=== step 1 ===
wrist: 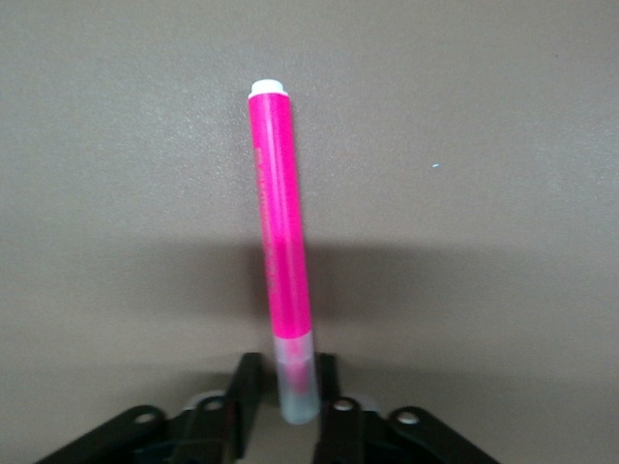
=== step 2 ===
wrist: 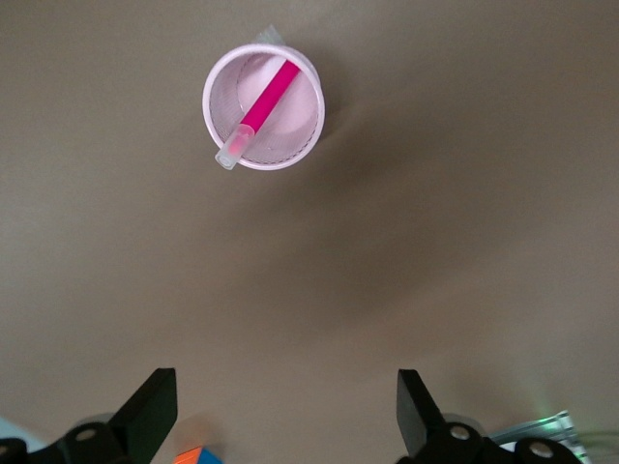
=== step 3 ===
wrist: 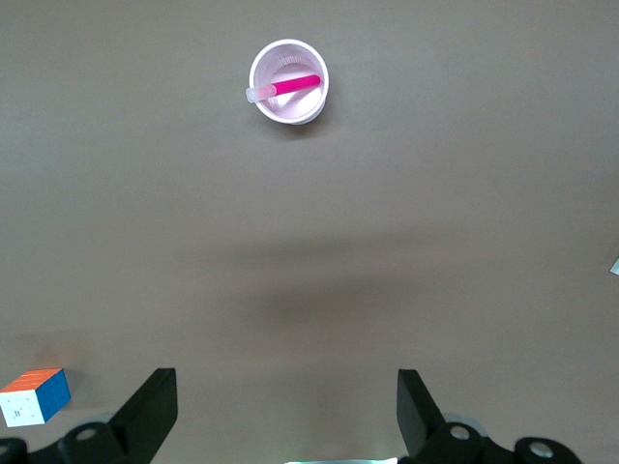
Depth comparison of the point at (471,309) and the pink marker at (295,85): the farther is the point at (471,309).
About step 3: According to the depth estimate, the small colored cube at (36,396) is 565 millimeters from the camera.
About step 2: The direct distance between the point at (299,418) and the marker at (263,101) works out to 481 millimeters.
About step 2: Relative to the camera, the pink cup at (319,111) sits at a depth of 270 millimeters.
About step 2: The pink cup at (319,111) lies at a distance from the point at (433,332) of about 346 millimeters.
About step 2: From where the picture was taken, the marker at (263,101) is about 301 millimeters away.
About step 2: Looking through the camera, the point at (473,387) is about 539 millimeters away.
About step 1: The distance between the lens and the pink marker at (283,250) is 134 millimeters.
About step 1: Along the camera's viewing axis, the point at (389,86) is 147 millimeters out.
